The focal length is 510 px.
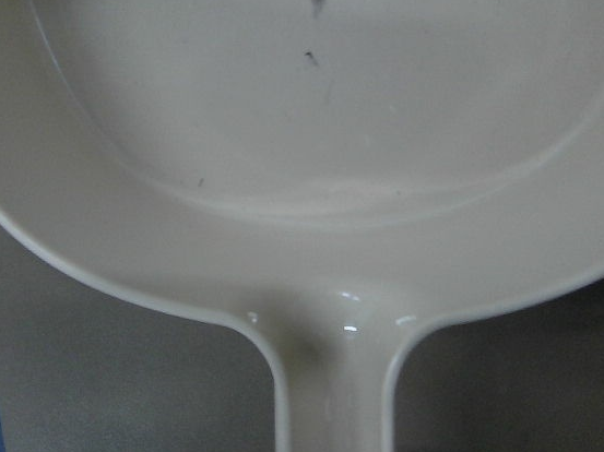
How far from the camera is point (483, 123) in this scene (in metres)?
0.176

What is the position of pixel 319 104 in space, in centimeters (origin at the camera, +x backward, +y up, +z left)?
(-17.9, 4.2, -0.6)

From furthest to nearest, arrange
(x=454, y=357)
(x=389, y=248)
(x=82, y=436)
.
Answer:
1. (x=82, y=436)
2. (x=454, y=357)
3. (x=389, y=248)

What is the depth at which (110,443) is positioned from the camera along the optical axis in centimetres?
22.1

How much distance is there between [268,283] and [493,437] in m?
0.117

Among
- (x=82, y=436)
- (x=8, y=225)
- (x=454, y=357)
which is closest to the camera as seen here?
(x=8, y=225)

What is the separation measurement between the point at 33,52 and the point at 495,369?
0.207m

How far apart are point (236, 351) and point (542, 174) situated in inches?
5.15

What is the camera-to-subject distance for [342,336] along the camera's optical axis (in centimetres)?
16.3

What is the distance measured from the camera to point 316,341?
0.162 metres

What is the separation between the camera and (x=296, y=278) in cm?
16.8

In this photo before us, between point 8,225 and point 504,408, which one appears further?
point 504,408

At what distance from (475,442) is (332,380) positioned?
8.5 cm

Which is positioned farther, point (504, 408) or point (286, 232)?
point (504, 408)

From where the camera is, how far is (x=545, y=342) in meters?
0.192

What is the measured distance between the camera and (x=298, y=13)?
0.172 metres

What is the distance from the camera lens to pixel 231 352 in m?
0.204

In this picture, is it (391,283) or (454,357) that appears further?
(454,357)

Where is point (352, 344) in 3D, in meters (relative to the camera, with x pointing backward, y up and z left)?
(-0.163, -0.038, -0.016)

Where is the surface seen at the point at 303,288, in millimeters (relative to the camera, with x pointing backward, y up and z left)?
(-165, -21, 0)

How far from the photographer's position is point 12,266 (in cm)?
20.3

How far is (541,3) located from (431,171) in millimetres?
63

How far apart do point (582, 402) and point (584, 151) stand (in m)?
0.099
